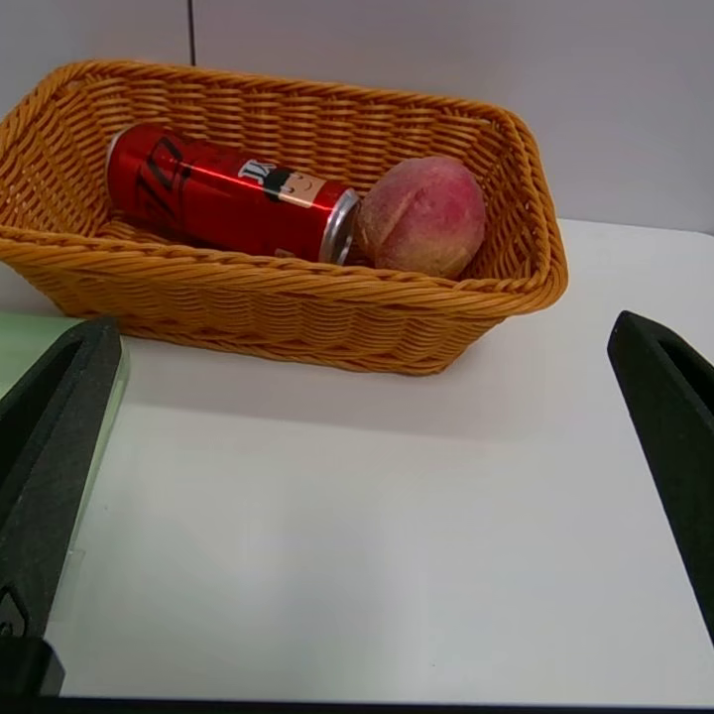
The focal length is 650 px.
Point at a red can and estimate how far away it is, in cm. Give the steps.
Position in the image: (206, 191)
Edge pixels: (107, 160), (350, 237)
Size in pixels = sqrt((350 - 107)^2 + (237 - 160)^2) = 255 px
Real size: about 15.6 cm
Depth = focal length * real size / size in pixels = 650 * 15.6 / 255 = 39.8 cm
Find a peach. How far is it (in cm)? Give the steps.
Position in the image: (422, 214)
Edge pixels: (360, 204), (484, 222)
Size in pixels = sqrt((484 - 360)^2 + (222 - 204)^2) = 125 px
Real size: about 7.0 cm
Depth = focal length * real size / size in pixels = 650 * 7.0 / 125 = 36.4 cm
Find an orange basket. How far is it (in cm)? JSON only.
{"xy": [361, 318], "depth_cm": 31.6}
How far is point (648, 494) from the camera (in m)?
0.326
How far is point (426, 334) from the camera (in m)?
0.319
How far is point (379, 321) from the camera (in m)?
0.316
